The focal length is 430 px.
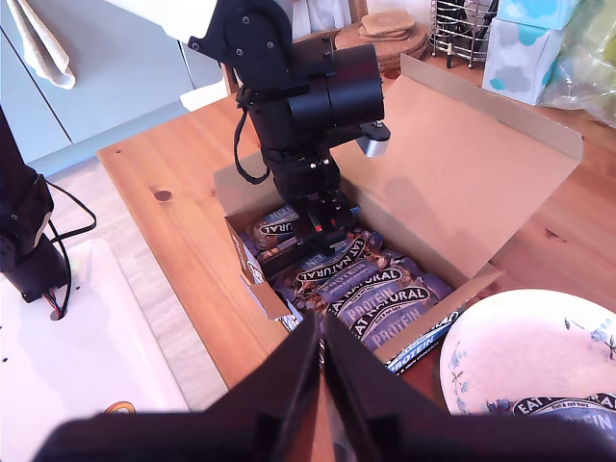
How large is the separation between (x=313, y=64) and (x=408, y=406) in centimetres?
29.5

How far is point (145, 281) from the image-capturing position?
139.5cm

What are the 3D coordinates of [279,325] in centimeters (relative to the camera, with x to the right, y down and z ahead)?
(-3.9, 10.3, 48.4)

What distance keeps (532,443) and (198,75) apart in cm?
216.6

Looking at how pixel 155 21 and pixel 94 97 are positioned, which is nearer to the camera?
pixel 155 21

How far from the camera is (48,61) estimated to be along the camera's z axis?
164.1 centimetres

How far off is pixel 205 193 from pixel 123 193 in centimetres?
13.5

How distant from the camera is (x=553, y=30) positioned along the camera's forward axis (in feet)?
2.059

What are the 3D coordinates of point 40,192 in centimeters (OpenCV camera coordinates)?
(-29.6, -4.4, 47.2)

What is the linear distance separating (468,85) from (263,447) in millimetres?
460

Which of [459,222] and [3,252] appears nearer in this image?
[459,222]

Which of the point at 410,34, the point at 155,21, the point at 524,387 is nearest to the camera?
the point at 155,21

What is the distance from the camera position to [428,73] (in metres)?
0.485

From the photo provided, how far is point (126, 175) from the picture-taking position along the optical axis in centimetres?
71.5

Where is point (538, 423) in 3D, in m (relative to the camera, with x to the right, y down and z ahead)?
(0.028, 0.024, 0.055)

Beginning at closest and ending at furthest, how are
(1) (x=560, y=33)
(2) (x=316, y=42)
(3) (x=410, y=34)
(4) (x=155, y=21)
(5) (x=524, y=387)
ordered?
(4) (x=155, y=21) → (2) (x=316, y=42) → (5) (x=524, y=387) → (1) (x=560, y=33) → (3) (x=410, y=34)

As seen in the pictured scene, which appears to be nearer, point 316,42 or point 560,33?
point 316,42

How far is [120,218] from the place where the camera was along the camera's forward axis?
1.621 meters

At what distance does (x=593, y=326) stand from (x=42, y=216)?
57.7 centimetres

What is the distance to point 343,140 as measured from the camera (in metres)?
0.398

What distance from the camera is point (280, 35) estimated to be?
0.311 metres

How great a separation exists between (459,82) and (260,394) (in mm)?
448

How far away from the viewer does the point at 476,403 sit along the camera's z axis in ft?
1.289
